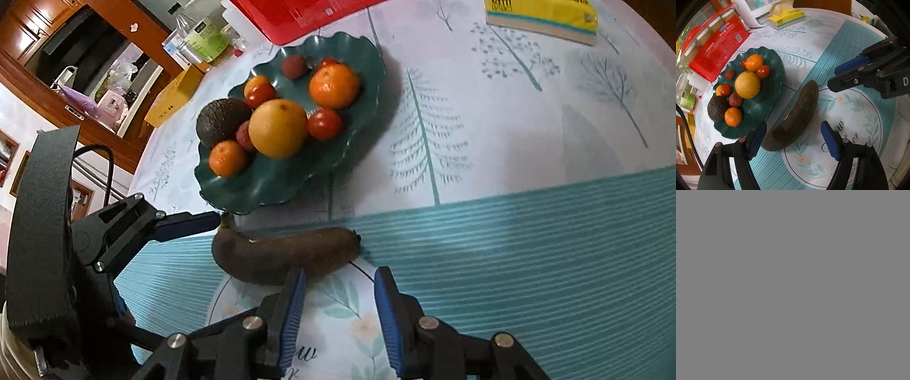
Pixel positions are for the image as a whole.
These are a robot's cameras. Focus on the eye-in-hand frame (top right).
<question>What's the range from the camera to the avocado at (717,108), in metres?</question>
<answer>0.136</answer>
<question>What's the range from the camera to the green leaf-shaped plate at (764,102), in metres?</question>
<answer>0.167</answer>
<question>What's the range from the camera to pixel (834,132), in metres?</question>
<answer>0.085</answer>
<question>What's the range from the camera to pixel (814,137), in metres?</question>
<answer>0.134</answer>
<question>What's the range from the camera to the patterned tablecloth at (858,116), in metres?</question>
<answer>0.126</answer>
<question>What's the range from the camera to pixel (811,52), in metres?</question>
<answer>0.193</answer>
